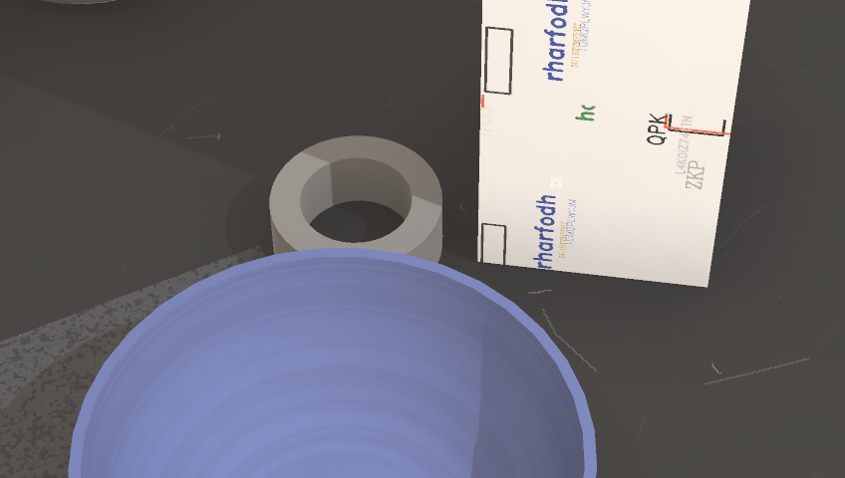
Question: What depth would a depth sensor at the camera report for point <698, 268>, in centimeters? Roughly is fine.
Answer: Approximately 62 centimetres

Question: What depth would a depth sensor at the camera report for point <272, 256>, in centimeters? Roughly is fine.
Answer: Approximately 58 centimetres

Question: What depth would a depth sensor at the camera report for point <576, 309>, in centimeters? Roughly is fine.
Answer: Approximately 62 centimetres

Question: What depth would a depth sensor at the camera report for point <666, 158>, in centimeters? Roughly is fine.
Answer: Approximately 59 centimetres

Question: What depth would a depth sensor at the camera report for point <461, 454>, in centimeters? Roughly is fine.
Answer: Approximately 58 centimetres

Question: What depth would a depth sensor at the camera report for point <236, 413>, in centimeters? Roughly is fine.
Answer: Approximately 58 centimetres

